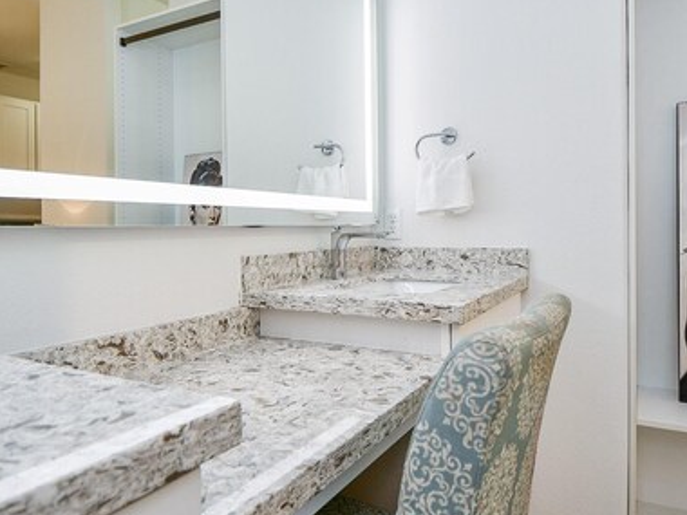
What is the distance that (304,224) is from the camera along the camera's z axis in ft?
5.94

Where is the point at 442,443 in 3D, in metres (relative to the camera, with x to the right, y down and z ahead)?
(0.13, 0.24, 0.71)

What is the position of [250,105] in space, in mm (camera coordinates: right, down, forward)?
(-275, -458, 1590)

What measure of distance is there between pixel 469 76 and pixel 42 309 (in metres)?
1.60

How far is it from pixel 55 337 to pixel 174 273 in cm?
31

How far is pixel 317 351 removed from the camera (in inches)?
55.3

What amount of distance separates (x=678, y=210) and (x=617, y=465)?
36.4 inches

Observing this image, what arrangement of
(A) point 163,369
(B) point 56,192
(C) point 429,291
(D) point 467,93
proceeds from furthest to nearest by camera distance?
(D) point 467,93, (C) point 429,291, (A) point 163,369, (B) point 56,192

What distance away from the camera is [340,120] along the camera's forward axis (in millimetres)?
2018

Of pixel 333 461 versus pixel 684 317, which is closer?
pixel 333 461

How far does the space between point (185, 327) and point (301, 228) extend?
601 mm

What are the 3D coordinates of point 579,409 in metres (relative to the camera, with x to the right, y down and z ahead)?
(0.81, 0.52, 1.82)

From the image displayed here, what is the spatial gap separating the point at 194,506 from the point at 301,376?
0.65 m

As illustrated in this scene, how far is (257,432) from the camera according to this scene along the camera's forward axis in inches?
34.0

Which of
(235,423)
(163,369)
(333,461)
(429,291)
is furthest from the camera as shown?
(429,291)

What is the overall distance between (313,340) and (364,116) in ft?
3.38

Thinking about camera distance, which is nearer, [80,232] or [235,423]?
[235,423]

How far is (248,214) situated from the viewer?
1552mm

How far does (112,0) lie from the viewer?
3.74 feet

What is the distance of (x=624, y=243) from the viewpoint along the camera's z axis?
1.71m

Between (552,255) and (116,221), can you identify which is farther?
(552,255)

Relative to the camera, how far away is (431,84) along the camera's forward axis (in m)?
2.06

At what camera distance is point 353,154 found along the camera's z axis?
208 centimetres
